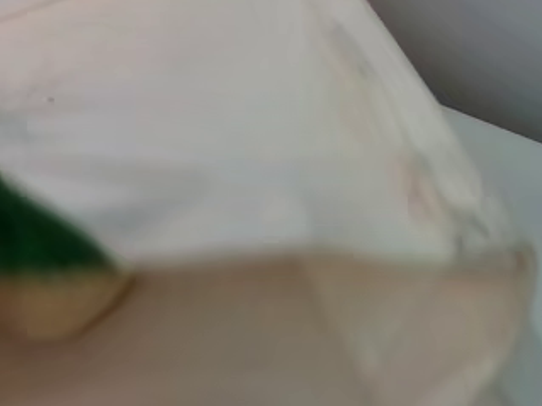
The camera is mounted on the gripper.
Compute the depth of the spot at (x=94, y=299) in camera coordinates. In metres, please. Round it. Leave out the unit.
0.33
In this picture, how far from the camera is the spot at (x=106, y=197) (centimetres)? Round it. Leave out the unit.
37
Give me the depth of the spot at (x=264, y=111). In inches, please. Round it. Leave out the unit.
15
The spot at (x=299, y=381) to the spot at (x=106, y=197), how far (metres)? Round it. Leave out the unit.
0.11
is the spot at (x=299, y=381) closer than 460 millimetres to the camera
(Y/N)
Y
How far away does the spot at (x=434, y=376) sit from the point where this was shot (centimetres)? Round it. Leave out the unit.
29
